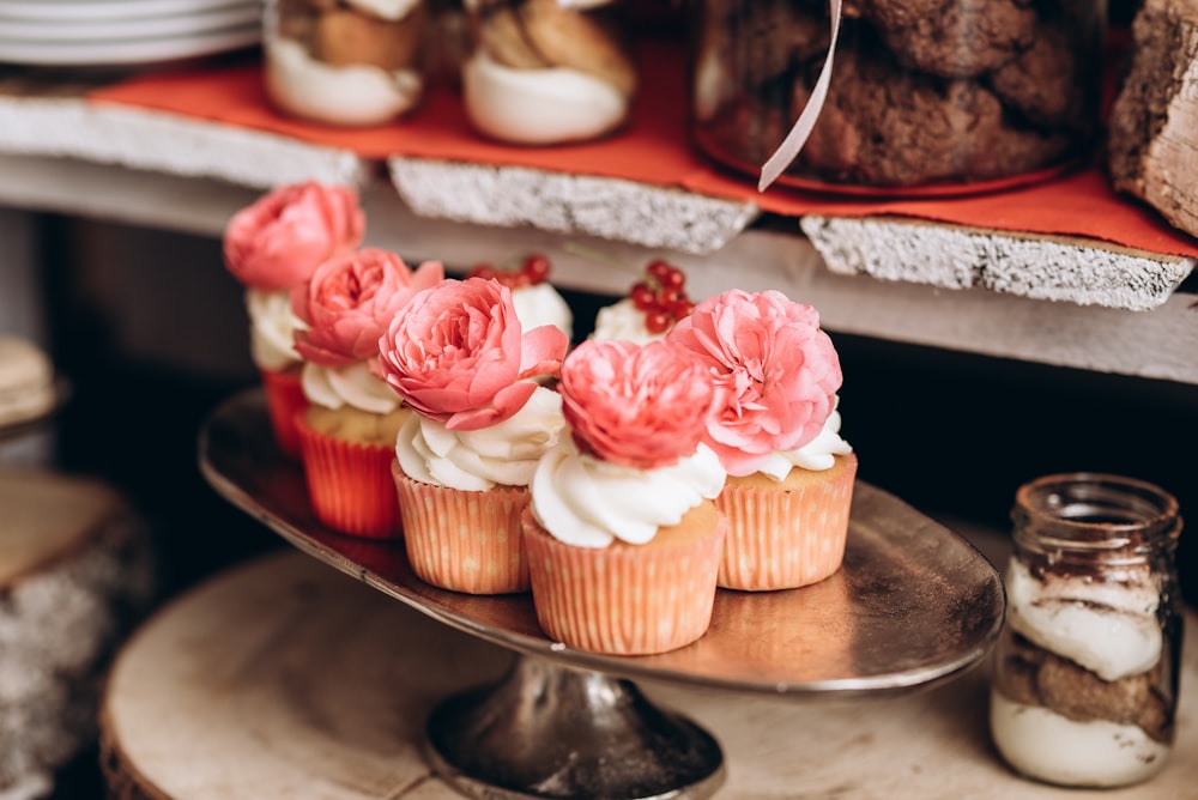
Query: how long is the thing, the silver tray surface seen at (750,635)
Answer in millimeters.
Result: 265 mm, roughly.
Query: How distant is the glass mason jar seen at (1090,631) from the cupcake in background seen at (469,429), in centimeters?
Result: They're about 23.5 cm apart.
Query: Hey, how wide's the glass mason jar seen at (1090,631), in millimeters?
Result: 63 mm, roughly.
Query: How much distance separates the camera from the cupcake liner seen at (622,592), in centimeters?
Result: 70.0 cm from the camera.
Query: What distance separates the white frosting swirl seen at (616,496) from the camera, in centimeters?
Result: Around 69.0 cm.
